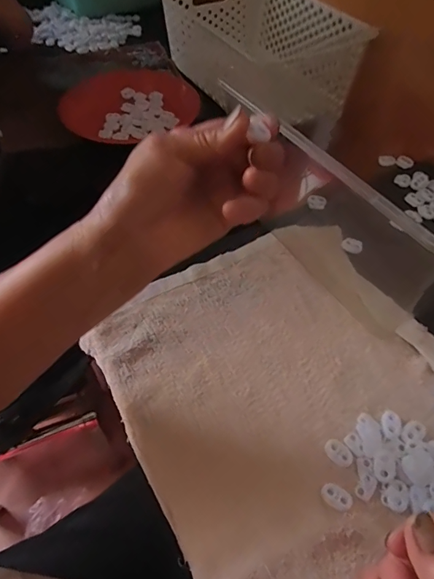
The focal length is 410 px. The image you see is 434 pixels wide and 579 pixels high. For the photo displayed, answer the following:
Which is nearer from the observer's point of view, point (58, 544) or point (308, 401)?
point (308, 401)

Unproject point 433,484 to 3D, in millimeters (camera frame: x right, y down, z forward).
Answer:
(154, 139, 291)

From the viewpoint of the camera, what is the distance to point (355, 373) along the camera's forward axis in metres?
0.362

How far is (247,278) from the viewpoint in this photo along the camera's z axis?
427 mm

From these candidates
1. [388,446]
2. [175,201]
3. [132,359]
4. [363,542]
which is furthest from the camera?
[132,359]

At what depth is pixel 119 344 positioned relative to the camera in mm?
373

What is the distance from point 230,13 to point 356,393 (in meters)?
0.696

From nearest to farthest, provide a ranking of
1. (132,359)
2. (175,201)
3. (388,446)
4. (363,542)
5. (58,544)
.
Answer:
(175,201) → (363,542) → (388,446) → (132,359) → (58,544)

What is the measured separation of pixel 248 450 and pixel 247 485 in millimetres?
25

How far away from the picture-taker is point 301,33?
0.684 m

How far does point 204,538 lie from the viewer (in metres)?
0.289

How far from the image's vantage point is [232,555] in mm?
277

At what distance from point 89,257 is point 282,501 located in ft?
0.713

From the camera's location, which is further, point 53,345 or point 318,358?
point 318,358

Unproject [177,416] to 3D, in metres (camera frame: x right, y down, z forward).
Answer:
(-0.033, 0.105, 0.336)

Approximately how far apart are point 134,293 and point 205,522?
0.173m

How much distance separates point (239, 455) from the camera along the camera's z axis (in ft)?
1.047

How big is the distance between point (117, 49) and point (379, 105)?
495 millimetres

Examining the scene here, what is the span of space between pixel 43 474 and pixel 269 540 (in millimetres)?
905

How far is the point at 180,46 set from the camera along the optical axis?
706mm

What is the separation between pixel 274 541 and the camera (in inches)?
11.00

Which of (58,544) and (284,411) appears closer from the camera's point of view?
(284,411)

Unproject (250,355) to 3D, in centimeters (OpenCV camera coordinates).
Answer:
(3.0, 6.0, 36.9)
